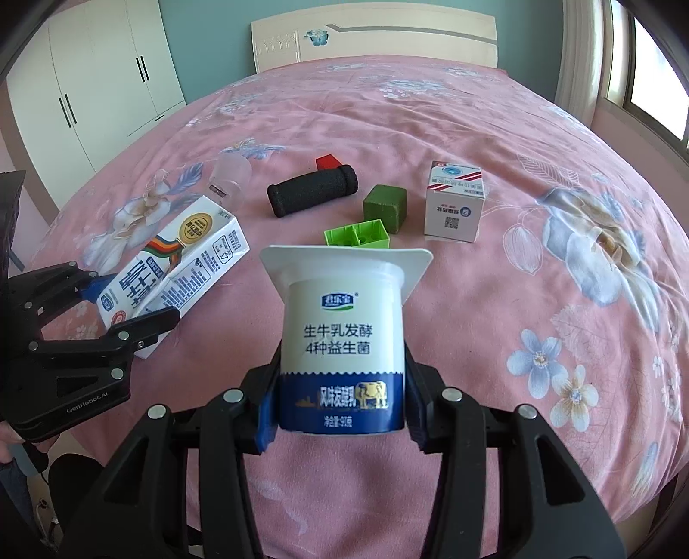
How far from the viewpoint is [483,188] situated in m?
0.167

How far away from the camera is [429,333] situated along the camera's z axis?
14.8 centimetres

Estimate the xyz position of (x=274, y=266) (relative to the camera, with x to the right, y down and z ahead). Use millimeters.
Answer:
(-25, -6, 94)

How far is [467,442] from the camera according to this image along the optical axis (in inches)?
2.12

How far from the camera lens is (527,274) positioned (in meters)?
0.162

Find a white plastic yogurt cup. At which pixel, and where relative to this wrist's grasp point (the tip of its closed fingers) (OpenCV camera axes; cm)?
(342, 344), offset (-0.1, -1.7, -4.7)

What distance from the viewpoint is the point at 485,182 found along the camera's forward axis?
24.3cm

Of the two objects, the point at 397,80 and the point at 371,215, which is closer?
the point at 371,215

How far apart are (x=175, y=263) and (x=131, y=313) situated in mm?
46

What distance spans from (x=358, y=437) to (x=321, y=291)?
0.083 m

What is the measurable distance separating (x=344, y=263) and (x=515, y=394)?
4.75 inches

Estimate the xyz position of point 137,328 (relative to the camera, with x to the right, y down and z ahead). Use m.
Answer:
(-0.120, 0.028, 0.119)

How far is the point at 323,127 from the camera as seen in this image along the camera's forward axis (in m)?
0.377

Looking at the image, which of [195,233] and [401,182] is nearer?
[195,233]

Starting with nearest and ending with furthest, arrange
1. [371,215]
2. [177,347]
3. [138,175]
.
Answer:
1. [177,347]
2. [371,215]
3. [138,175]

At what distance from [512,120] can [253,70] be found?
6.998 feet

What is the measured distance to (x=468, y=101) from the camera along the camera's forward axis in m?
0.483

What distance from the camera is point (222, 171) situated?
24.4 centimetres

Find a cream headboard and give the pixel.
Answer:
[374,41]
